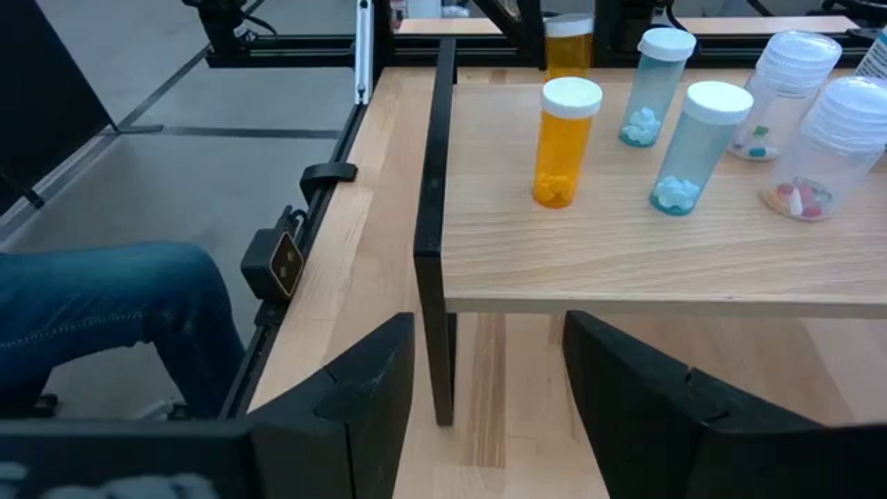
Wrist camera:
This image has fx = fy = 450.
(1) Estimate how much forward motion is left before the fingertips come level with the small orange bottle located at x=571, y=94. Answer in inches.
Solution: Roughly 4.5 inches.
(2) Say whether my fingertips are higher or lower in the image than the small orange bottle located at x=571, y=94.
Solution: In the image, the fingertips appear lower than the small orange bottle located at x=571, y=94.
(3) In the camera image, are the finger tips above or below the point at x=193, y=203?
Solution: The finger tips appear below the point at x=193, y=203 in the camera image.
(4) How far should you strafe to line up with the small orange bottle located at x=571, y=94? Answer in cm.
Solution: It's 4.5 centimetres right.
